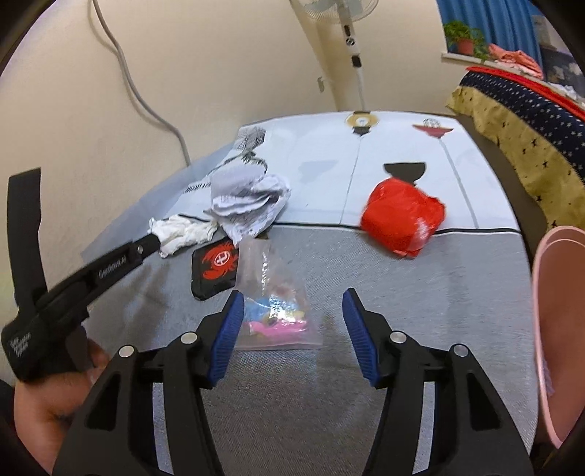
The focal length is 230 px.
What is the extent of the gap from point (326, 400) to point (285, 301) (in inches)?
2.89

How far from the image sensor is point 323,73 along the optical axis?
1.01m

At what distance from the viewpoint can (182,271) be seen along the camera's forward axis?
218 millimetres

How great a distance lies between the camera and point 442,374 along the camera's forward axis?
5.7 cm

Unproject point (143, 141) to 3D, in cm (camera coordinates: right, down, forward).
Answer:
(-23.8, -15.9, 27.5)

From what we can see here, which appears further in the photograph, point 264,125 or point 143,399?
point 264,125

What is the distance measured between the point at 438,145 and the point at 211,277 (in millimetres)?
342

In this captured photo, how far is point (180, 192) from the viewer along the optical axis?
0.36 meters

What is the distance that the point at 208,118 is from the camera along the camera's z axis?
39.3 centimetres

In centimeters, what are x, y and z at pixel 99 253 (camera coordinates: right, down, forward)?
(-26.9, 1.9, 22.9)

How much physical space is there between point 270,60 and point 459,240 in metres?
0.74

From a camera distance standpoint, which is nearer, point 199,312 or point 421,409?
point 421,409

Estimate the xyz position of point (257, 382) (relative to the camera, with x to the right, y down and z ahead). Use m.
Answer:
(-0.023, 0.092, 0.125)

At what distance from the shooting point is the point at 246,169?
0.23 m

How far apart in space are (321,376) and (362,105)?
1.31 metres

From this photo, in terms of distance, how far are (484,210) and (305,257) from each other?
184 mm

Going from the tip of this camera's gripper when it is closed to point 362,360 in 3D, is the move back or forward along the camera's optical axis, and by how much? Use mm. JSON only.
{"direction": "back", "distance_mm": 52}

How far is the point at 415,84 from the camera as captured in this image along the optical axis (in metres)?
0.96

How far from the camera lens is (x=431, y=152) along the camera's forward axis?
0.814 ft

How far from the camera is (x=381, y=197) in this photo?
0.598ft

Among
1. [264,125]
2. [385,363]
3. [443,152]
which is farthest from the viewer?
[264,125]

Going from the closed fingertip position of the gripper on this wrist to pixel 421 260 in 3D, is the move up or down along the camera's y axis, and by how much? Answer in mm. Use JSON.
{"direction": "up", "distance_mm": 21}

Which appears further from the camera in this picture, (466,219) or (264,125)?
(264,125)

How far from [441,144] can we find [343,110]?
124.4 centimetres

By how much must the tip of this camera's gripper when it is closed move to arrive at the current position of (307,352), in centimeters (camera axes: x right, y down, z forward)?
(0.9, 3.5, 0.3)

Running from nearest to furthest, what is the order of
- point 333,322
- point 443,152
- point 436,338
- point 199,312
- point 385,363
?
1. point 385,363
2. point 436,338
3. point 333,322
4. point 199,312
5. point 443,152

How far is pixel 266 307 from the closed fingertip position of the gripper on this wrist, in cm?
2.8
